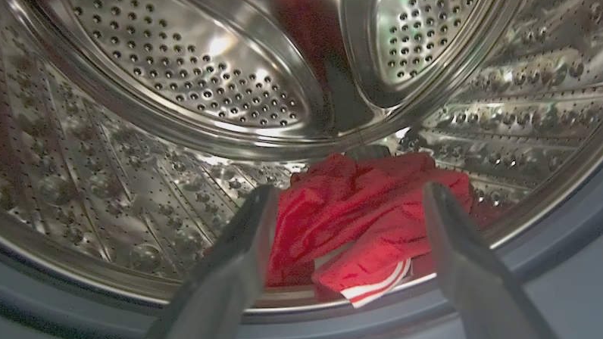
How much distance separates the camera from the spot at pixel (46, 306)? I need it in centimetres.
approx. 17.6 centimetres

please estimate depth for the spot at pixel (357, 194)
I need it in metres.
approx. 0.321 metres

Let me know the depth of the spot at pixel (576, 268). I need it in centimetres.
approx. 18.5 centimetres

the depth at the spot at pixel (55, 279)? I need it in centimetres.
approx. 18.7 centimetres

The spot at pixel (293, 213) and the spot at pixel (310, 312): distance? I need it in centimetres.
approx. 8.9 centimetres

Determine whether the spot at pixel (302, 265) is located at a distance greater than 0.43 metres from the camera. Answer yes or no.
no

